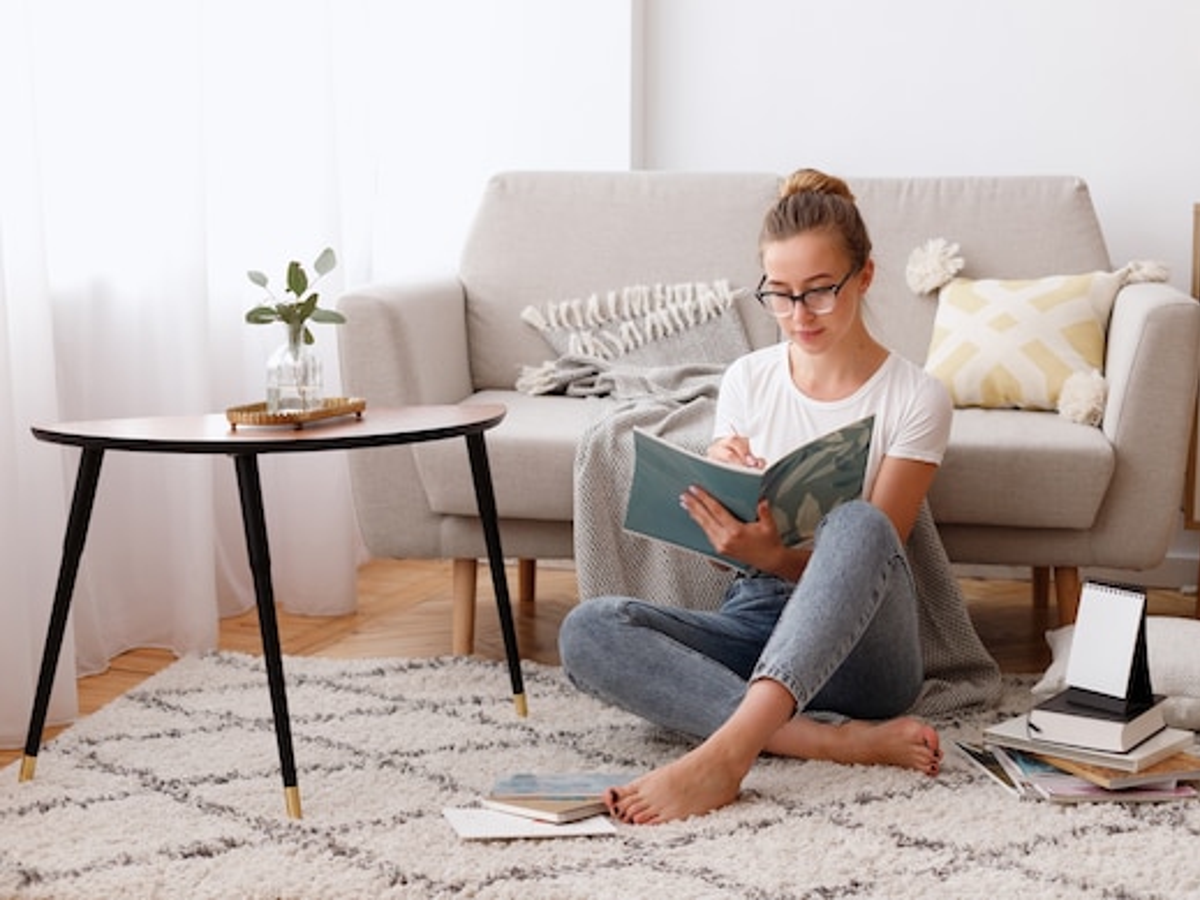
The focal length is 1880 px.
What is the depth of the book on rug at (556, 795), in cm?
242.0
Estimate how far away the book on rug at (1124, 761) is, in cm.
256.8
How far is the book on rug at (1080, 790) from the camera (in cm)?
251.8
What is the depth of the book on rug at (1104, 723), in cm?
255.5
